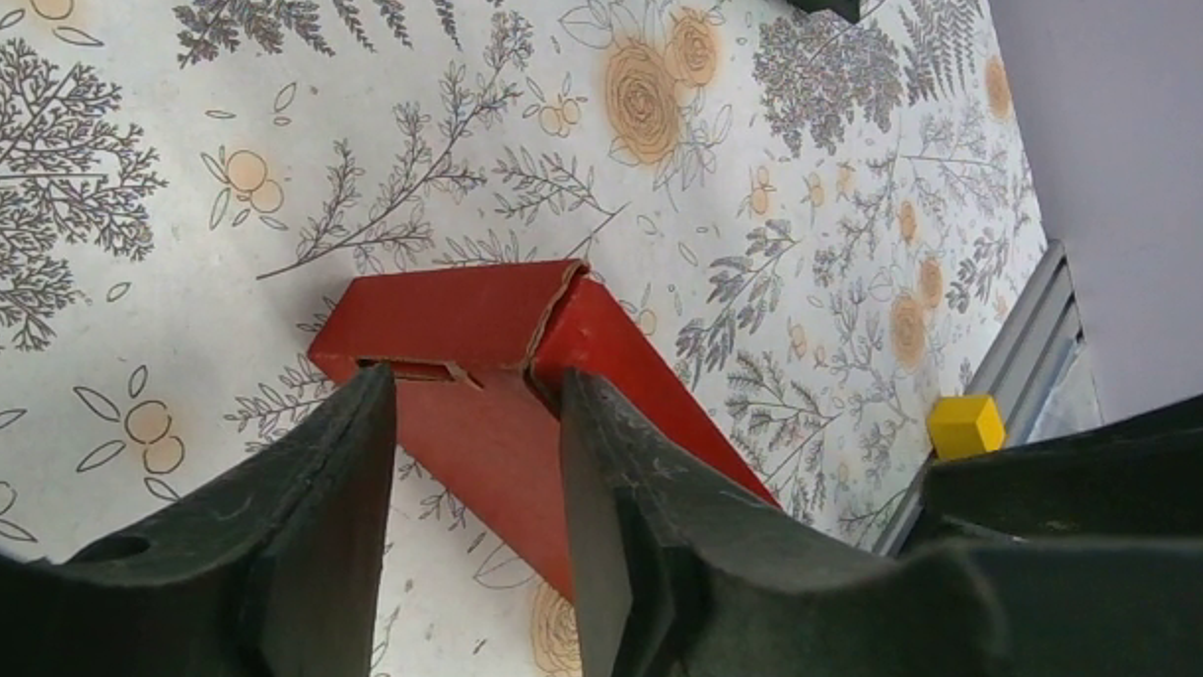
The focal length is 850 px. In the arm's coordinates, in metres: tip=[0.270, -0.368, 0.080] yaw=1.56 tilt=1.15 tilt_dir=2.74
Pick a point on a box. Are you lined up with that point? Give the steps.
Box: at (482, 330)
Spot straight below the gripper: (285, 391)
Offset right in the picture ~ 0.007 m
Offset up in the picture ~ 0.012 m
Picture right, in the arm's axes = (cos(yaw), sin(yaw)) = (cos(1.56), sin(1.56)) = (0.011, 1.000)
Picture up, in the arm's axes = (-sin(yaw), cos(yaw)) = (-1.000, 0.011)
Move = offset right * picture right + offset up * picture up = 0.007 * (0.011, 1.000) + 0.012 * (-1.000, 0.011) = (-0.012, 0.007) m
Goal = tip + move = (0.270, -0.368) + (-0.012, 0.007) = (0.258, -0.361) m
Distance to move = sqrt((-0.012)**2 + 0.007**2) = 0.014 m
Lined up (within 0.02 m)? 0.014 < 0.02, so yes
